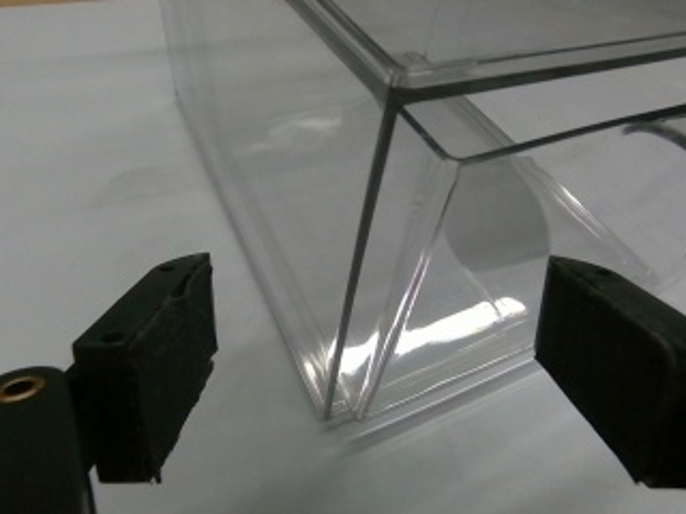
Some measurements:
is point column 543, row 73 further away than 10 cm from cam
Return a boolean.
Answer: false
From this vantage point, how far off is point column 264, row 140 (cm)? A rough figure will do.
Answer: 12 cm
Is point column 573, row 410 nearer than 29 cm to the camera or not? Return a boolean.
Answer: true
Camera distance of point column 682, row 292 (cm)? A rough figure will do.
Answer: 19 cm
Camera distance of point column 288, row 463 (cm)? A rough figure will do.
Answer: 13 cm
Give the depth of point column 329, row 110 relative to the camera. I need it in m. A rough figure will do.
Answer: 0.08 m
